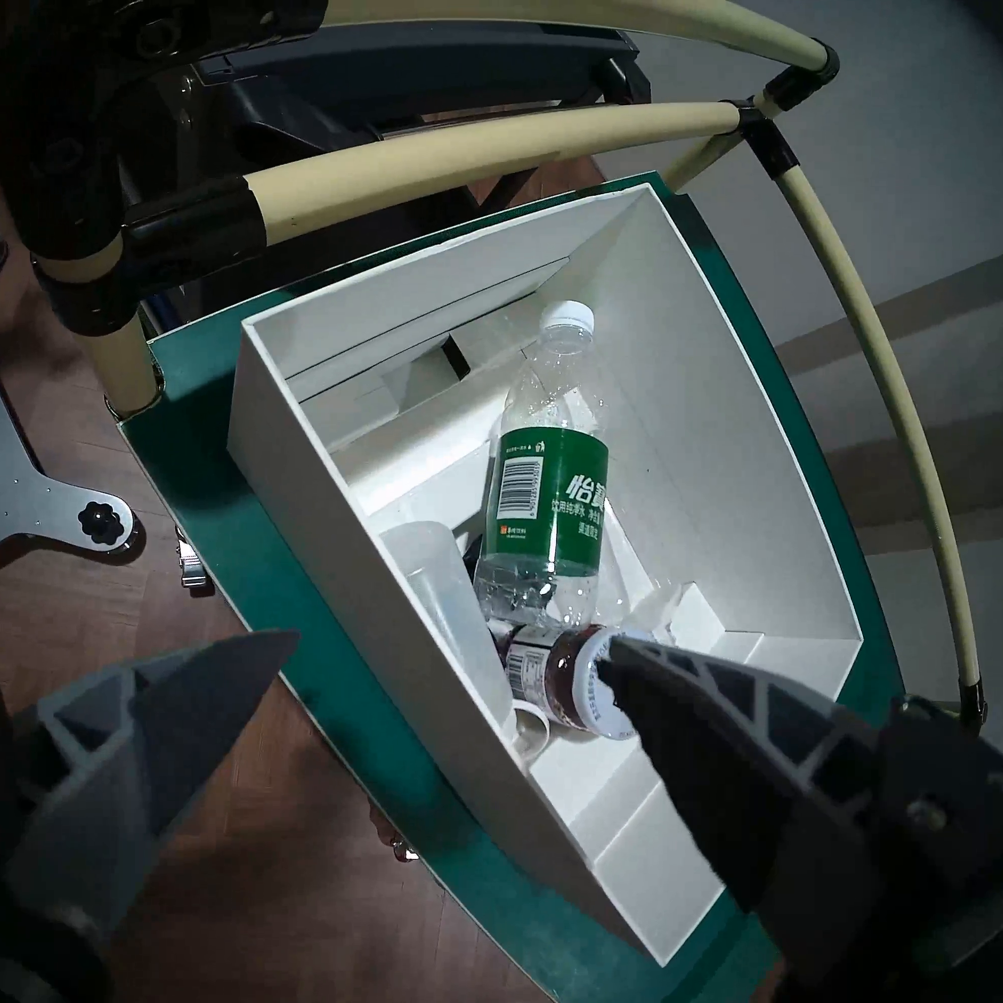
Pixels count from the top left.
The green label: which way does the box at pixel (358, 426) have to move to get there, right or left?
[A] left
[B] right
B
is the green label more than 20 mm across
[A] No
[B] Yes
B
